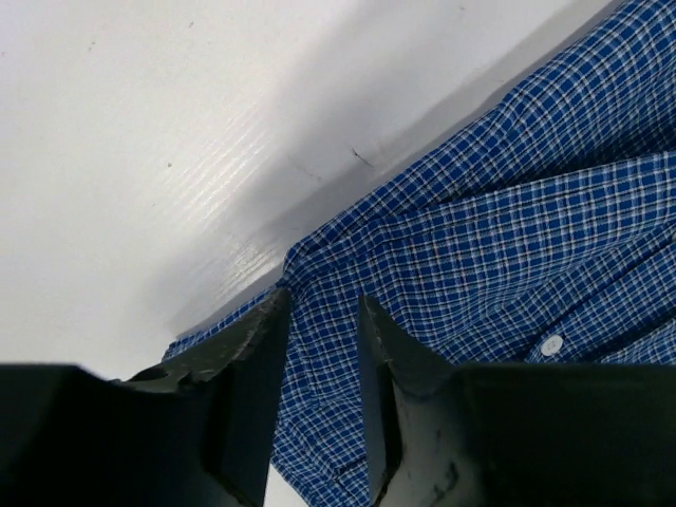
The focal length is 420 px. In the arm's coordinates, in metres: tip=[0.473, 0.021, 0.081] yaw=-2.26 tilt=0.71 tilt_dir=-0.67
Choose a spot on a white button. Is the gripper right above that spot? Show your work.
White button: pixel (552, 343)
Going straight down, the gripper lands at: (327, 277)
Offset right in the image ≈ 0.117 m
Offset up in the image ≈ -0.038 m
Image right, in the arm's axes = (cos(yaw), sin(yaw)) = (cos(-2.26), sin(-2.26)) = (-0.636, -0.772)
Image up, in the arm's axes = (-sin(yaw), cos(yaw)) = (0.772, -0.636)
Move = offset right · image right + offset up · image up = 0.117 · (-0.636, -0.772) + (-0.038) · (0.772, -0.636) = (-0.104, -0.066) m
New position = tip + move = (0.473, 0.021) + (-0.104, -0.066) = (0.369, -0.045) m
Length of the move = √((-0.104)² + (-0.066)²) = 0.123 m
Lined up (within 0.02 m)? 0.123 ≥ 0.02, so no
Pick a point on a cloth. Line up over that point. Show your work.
Cloth: pixel (529, 231)
Going straight down, the gripper lands at: (327, 277)
Offset right in the image ≈ 0.089 m
Offset up in the image ≈ 0.023 m
Image right, in the arm's axes = (cos(yaw), sin(yaw)) = (cos(-2.26), sin(-2.26)) = (-0.636, -0.772)
Image up, in the arm's axes = (-sin(yaw), cos(yaw)) = (0.772, -0.636)
Move = offset right · image right + offset up · image up = 0.089 · (-0.636, -0.772) + 0.023 · (0.772, -0.636) = (-0.039, -0.083) m
New position = tip + move = (0.473, 0.021) + (-0.039, -0.083) = (0.434, -0.062) m
Length of the move = √((-0.039)² + (-0.083)²) = 0.092 m
Lined up before the move (within 0.02 m)? 0.092 ≥ 0.02, so no
